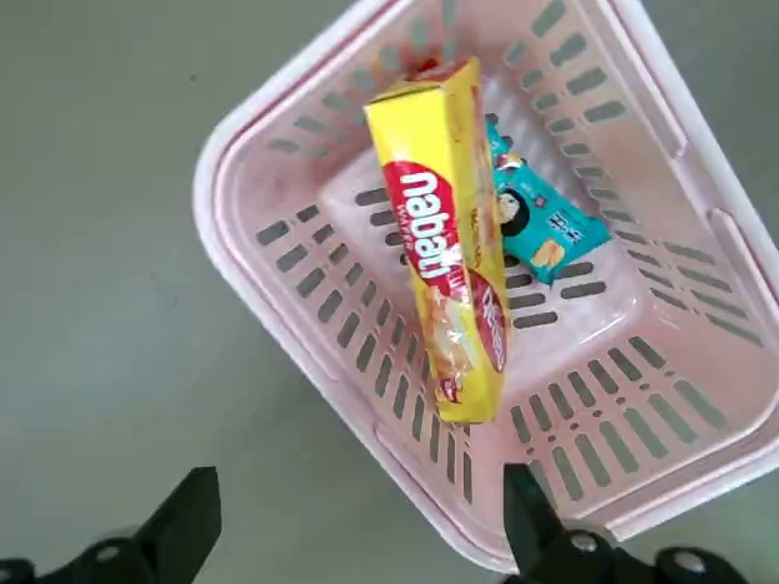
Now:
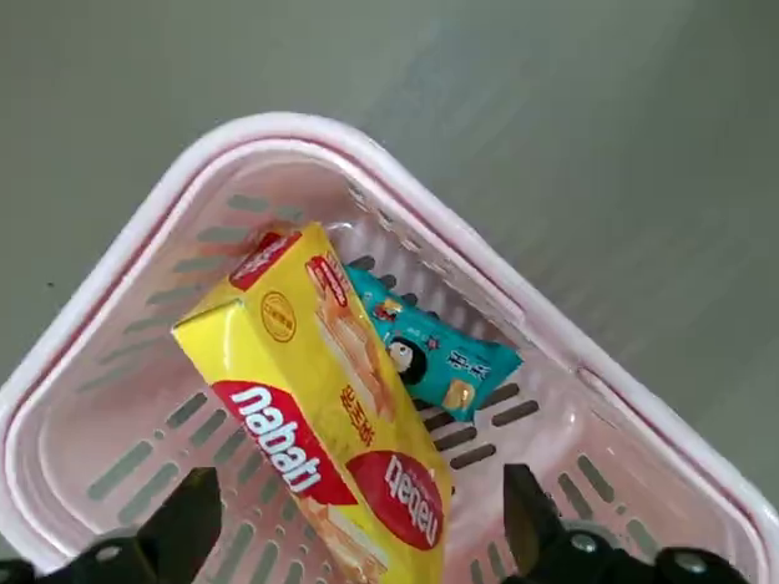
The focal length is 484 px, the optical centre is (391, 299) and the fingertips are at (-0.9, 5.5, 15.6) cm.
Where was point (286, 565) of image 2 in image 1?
[380, 356]
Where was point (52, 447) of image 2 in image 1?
[239, 191]
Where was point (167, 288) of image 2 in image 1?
[366, 69]
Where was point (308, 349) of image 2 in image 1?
[465, 159]
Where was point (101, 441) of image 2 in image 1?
[261, 204]
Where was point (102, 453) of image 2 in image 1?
[262, 214]
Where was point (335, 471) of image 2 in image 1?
[462, 269]
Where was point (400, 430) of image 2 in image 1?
[495, 271]
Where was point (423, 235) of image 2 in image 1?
[626, 55]
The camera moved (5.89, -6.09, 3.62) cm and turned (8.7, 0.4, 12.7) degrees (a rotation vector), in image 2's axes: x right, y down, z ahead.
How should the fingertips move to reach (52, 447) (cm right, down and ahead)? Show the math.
Match in image 1: (239, 191)
Lens distortion: small
Without the rotation = (239, 191) rotated by (-8.7, -0.4, -12.7) degrees = (226, 301)
Shift in x = 226 - 52 = 174 px
Pixels from centre = 226 - 391 = -165 px
Depth = (focal length × move right - pixels from centre × move ahead) / shift = (484 × 5.89 - (-165) × 3.62) / 174 = (2850.76 - (-597.3)) / 174 = 3448.06 / 174 = 19.8 cm
Right of the camera = (x - centre x) × depth / focal length = (52 - 391) × 19.8 / 484 = -13.9 cm
Down from the camera = (y - centre y) × depth / focal length = (447 - 299) × 19.8 / 484 = 6.1 cm
Offset = (right, down, depth) - fingertips = (-13.9, 6.1, 19.8) - (-0.9, 5.5, 15.6) = (-13.0, 0.6, 4.2) cm
Would closing now pinch that exact spot? no
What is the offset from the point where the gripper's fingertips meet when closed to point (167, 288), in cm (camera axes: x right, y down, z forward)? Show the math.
Match in image 1: (366, 69)
Lens distortion: small
Without the rotation = (366, 69) rotated by (-8.7, -0.4, -12.7) degrees = (325, 164)
Shift in x = 325 - 167 = 158 px
Pixels from centre = 325 - 391 = -66 px
Depth = (focal length × move right - pixels from centre × move ahead) / shift = (484 × 5.89 - (-66) × 3.62) / 158 = (2850.76 - (-238.92)) / 158 = 3089.68 / 158 = 19.6 cm
Right of the camera = (x - centre x) × depth / focal length = (167 - 391) × 19.6 / 484 = -9.1 cm
Down from the camera = (y - centre y) × depth / focal length = (288 - 299) × 19.6 / 484 = -0.4 cm
Offset = (right, down, depth) - fingertips = (-9.1, -0.4, 19.6) - (-0.9, 5.5, 15.6) = (-8.2, -5.9, 4.0) cm
Would closing now pinch that exact spot? no
